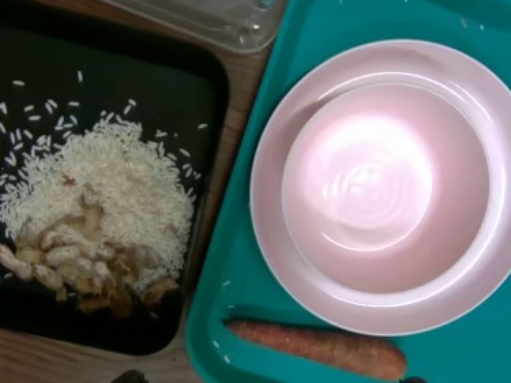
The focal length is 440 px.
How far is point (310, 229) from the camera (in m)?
0.289
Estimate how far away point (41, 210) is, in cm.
28.4
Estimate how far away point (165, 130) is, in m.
0.285
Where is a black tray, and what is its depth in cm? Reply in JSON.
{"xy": [6, 40], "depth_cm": 27.1}
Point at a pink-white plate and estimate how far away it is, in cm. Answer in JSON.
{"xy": [408, 250], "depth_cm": 29.5}
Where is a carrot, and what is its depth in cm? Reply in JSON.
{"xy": [363, 355], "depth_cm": 29.2}
